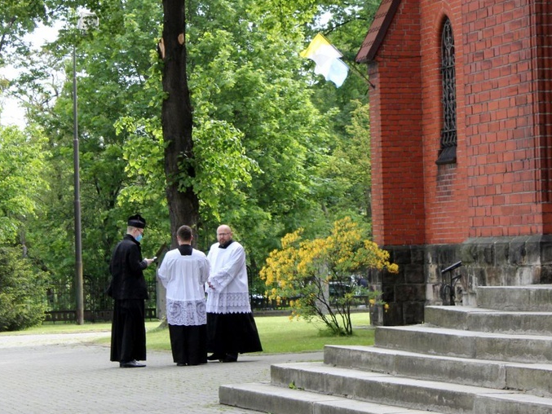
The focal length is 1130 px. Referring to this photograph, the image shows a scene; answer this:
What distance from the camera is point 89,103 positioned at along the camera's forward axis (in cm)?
3993

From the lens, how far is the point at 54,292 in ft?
136

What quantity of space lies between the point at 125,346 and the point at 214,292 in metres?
1.51

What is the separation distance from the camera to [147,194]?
23.9m

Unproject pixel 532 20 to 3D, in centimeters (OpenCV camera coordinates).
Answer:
(249, -181, 1096)

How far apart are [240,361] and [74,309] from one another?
25518 millimetres

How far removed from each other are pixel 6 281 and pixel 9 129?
37.7 feet

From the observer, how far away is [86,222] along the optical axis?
42831 mm

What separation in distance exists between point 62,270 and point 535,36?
1373 inches

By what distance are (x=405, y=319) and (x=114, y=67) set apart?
66.3ft

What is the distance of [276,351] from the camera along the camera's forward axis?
1769 cm

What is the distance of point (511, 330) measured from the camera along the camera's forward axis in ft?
31.7

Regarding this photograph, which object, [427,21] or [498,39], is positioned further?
[427,21]

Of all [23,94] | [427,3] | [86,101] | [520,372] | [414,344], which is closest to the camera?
[520,372]

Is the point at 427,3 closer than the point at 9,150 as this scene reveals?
Yes

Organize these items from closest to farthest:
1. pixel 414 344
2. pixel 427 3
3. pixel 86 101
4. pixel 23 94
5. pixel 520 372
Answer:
pixel 520 372 < pixel 414 344 < pixel 427 3 < pixel 86 101 < pixel 23 94

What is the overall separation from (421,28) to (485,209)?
11.3 metres

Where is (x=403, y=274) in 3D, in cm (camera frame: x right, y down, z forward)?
(251, 133, 2225)

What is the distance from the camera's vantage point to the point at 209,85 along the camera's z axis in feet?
110

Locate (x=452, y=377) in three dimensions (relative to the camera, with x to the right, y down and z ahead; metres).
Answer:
(1.44, 1.40, 9.25)

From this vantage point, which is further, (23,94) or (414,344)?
(23,94)

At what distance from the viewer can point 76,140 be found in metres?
36.6

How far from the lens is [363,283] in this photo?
5054cm
